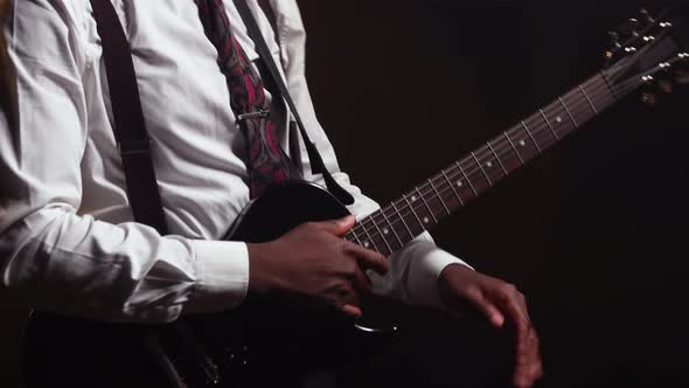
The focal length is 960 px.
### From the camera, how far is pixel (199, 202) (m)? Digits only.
1.105

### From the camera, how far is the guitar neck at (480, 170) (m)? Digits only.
1.210

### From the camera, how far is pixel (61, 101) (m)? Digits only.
0.984

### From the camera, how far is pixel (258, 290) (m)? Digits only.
1.045

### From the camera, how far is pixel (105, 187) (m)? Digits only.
1.066

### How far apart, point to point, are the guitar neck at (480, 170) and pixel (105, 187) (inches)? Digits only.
18.1

